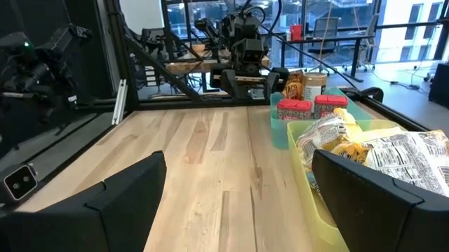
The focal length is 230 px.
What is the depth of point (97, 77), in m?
3.587
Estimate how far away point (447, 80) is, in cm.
255.0
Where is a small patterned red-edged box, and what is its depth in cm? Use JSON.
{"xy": [293, 108], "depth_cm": 45.9}
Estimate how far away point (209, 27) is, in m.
1.632
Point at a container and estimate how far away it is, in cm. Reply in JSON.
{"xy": [327, 241], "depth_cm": 22.3}
